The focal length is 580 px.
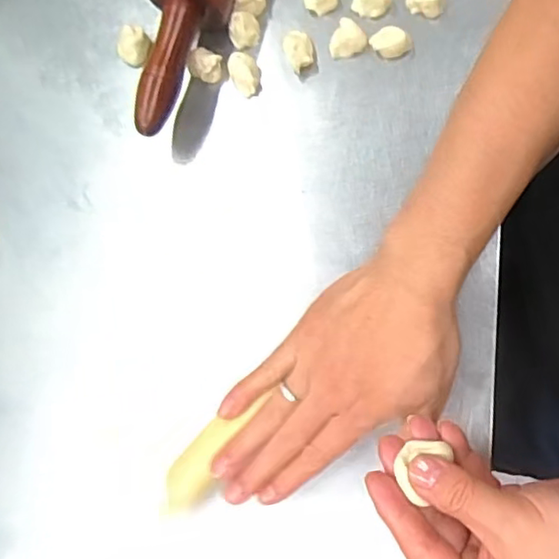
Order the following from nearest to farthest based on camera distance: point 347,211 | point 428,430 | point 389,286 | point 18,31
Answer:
point 428,430 < point 389,286 < point 347,211 < point 18,31

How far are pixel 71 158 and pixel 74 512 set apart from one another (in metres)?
0.258

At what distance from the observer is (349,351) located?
13.87 inches

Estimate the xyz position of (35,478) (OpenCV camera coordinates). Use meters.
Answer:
(-0.155, 0.136, 0.459)

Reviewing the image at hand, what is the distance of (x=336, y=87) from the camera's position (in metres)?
0.447

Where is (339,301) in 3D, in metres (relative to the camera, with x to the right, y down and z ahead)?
(0.042, 0.013, 0.362)

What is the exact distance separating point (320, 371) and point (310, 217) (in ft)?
0.411

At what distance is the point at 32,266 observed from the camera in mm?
486

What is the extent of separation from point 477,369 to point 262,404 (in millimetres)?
145

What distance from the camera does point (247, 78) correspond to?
458 millimetres

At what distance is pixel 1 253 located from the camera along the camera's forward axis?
0.495 m

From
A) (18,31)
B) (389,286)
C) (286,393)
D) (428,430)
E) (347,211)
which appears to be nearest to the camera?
(428,430)

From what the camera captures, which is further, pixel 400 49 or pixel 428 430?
pixel 400 49

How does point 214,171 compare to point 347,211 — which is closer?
point 347,211

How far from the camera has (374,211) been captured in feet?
1.376

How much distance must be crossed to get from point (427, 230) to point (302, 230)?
0.420 feet

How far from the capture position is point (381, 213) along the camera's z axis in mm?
417

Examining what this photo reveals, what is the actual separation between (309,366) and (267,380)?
0.109 ft

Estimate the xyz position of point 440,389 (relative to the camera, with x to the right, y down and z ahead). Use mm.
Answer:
(100, 67, 338)

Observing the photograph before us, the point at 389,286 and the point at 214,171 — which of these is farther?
the point at 214,171

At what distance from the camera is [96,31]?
0.513m

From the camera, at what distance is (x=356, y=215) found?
424 millimetres

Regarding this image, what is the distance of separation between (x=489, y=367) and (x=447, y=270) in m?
0.101
